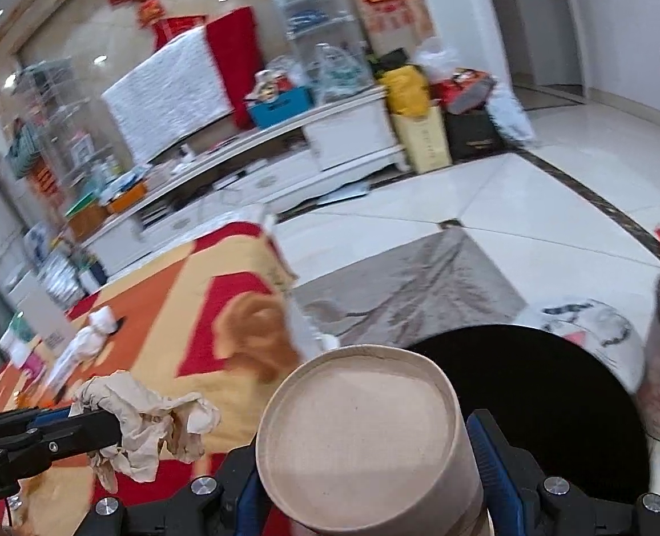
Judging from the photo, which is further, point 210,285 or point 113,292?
point 113,292

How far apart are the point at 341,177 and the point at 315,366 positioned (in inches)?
70.43

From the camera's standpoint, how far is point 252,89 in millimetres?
1807

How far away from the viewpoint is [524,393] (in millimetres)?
221

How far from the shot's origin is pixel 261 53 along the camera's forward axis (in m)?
1.773

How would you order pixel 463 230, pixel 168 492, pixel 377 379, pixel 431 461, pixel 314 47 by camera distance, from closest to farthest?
pixel 431 461
pixel 377 379
pixel 168 492
pixel 463 230
pixel 314 47

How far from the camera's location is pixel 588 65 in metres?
2.077

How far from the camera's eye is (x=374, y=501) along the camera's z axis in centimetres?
6.2

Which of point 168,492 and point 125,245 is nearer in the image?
point 168,492

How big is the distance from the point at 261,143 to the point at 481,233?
1.163 m

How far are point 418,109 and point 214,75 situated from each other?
3.877 feet

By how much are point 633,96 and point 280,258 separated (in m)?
2.902

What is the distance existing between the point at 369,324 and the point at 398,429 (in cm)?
92.7

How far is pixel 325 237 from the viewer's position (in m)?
1.540

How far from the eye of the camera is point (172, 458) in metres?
0.214

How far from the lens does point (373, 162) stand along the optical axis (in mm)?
1776

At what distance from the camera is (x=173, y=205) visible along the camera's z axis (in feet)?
6.467

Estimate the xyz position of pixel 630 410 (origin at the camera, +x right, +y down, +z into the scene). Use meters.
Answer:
(0.170, 0.074, 0.134)

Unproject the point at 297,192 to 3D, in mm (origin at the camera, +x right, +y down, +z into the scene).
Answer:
(-177, -400, 1835)

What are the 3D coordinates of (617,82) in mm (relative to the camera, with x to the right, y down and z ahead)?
(2139, -1623, 1800)

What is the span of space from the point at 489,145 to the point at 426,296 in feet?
3.783

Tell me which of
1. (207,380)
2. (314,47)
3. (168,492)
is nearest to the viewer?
(168,492)
